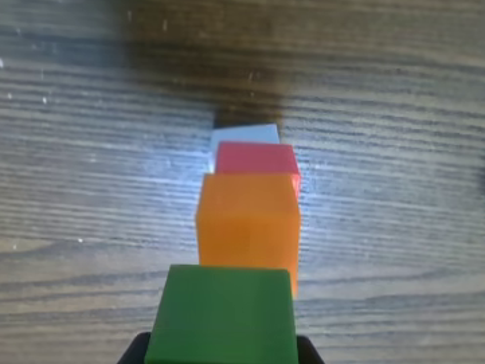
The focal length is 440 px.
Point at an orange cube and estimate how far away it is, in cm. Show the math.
Position in the image: (247, 212)
Edges: (198, 235), (298, 235)
Apparent size = 298 - 198 = 100 px
True size ≈ 2.6 cm
Distance = focal length · true size / apparent size = 440 · 2.6 / 100 = 11.4 cm
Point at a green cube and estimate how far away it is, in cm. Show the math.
Position in the image: (221, 356)
Edges: (147, 354), (297, 361)
Apparent size = √((297 - 147)² + (361 - 354)²) = 150 px
True size ≈ 2.7 cm
Distance = focal length · true size / apparent size = 440 · 2.7 / 150 = 7.9 cm
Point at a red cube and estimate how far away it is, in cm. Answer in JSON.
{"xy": [245, 159], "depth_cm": 13.9}
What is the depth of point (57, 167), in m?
0.19
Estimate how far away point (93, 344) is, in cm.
24.0
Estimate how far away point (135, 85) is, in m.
0.17
